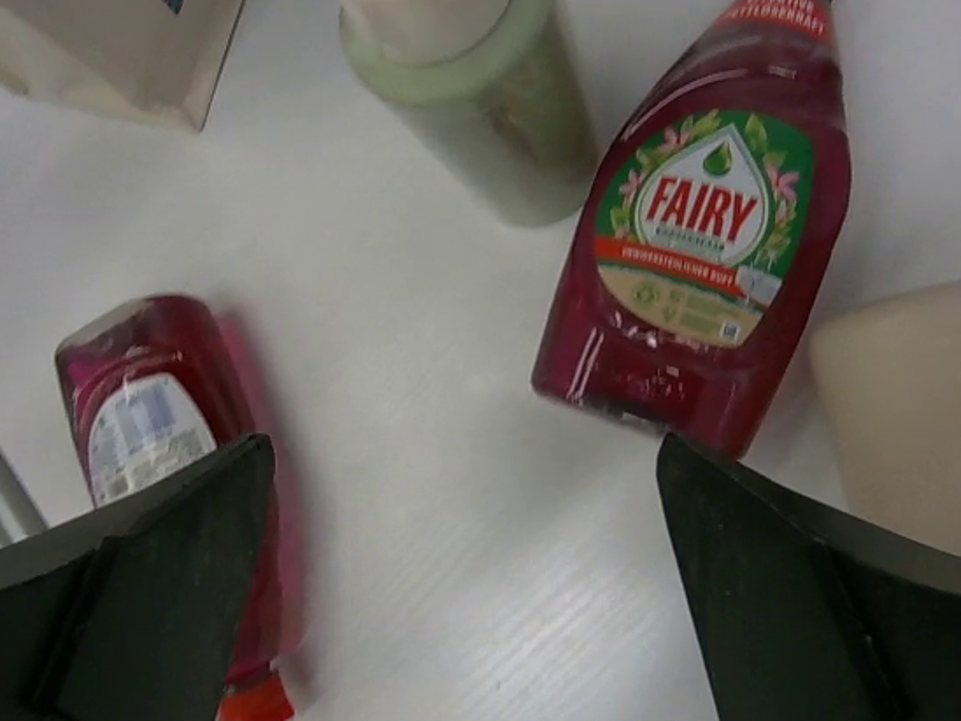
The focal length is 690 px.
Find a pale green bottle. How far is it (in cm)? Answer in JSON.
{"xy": [453, 30], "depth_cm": 18.3}
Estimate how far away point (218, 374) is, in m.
0.319
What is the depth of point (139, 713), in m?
0.091
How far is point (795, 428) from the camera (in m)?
0.266
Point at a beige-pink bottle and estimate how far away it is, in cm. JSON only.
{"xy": [916, 371], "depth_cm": 20.7}
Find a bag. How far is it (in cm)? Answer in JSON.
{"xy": [109, 25], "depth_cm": 32.0}
